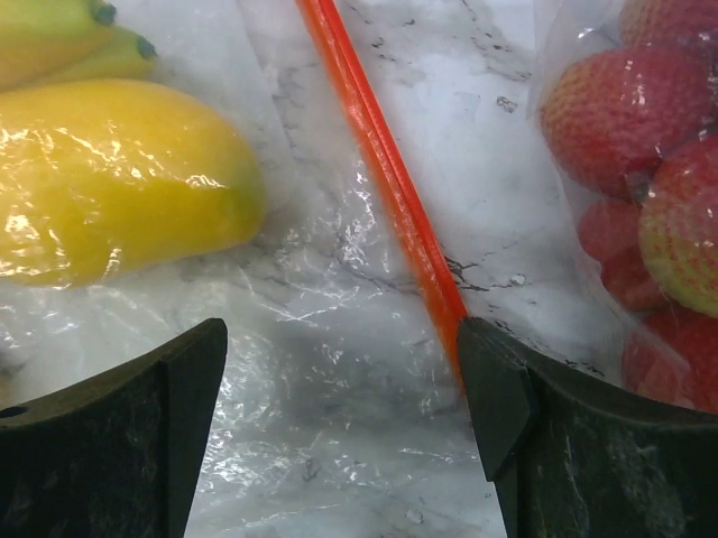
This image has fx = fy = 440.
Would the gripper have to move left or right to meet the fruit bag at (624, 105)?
Right.

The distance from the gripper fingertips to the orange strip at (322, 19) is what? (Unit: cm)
11.1 centimetres.

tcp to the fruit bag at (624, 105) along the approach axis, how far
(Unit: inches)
0.4 inches.

